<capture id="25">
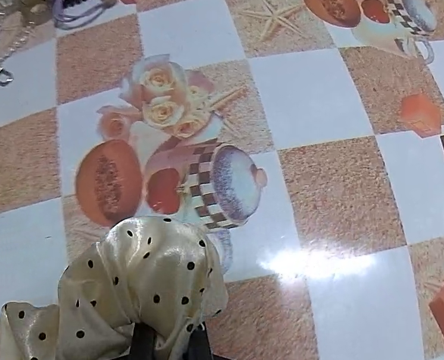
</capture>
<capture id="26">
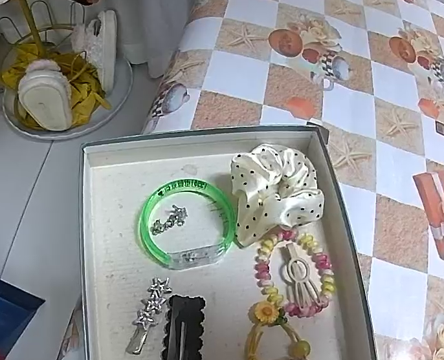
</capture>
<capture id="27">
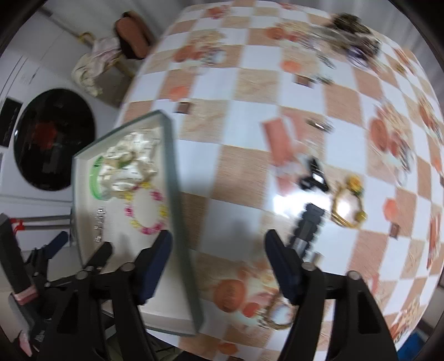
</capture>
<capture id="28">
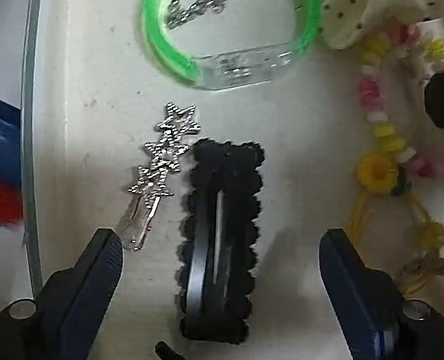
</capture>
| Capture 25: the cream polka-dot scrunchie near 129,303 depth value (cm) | 10.2 |
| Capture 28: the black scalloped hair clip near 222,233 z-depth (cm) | 14.9 |
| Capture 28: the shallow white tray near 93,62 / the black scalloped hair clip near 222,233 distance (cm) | 9.4 |
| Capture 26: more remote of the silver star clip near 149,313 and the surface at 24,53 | surface at 24,53 |
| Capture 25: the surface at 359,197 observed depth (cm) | 19.5 |
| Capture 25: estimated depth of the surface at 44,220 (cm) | 20.0 |
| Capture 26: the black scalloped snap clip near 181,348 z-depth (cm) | 27.4 |
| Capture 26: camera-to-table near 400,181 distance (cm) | 38.4 |
